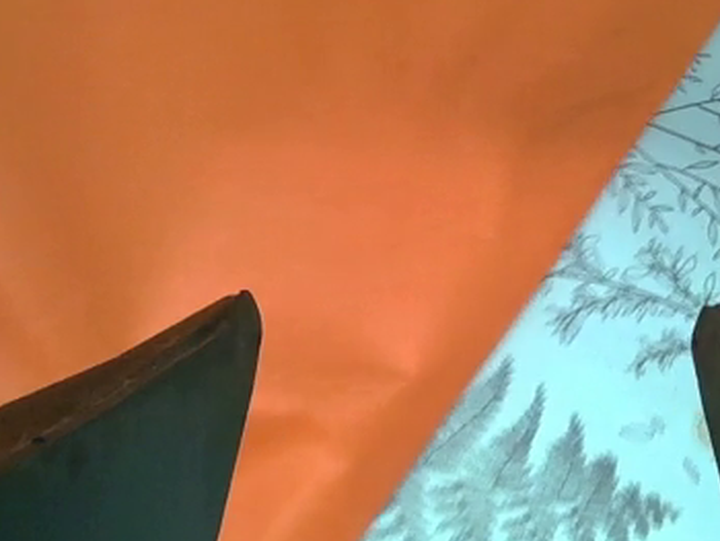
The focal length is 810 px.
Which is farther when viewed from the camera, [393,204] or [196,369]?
[393,204]

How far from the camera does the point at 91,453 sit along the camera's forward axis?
9.4cm

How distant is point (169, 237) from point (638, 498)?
168 millimetres

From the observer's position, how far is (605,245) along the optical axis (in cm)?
22.1

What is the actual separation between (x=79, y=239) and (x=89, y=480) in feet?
0.674

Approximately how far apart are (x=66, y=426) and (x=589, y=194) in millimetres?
164

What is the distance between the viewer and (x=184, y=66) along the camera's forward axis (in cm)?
26.1

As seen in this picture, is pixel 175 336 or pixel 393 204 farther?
pixel 393 204

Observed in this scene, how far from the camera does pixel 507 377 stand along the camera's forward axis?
0.239 metres

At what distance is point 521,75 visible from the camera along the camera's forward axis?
0.222m

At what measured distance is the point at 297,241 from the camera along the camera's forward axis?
0.259 m

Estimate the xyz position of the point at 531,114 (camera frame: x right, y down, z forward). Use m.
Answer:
(0.049, -0.044, 0.224)

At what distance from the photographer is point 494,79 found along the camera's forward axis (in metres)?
0.225

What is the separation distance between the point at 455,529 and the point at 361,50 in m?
0.149

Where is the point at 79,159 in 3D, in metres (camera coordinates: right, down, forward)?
(-0.091, -0.037, 0.280)

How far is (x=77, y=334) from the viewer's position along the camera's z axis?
29.6cm

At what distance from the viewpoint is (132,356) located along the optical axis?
11.9 cm

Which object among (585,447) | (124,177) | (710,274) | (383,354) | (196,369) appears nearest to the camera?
(196,369)

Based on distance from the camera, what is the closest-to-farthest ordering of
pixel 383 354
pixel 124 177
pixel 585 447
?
pixel 585 447 < pixel 383 354 < pixel 124 177

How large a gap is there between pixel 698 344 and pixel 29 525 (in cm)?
11.4

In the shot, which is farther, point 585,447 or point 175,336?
point 585,447

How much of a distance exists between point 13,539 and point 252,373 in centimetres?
7.4

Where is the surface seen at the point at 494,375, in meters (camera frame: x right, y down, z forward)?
(0.040, 0.031, 0.241)
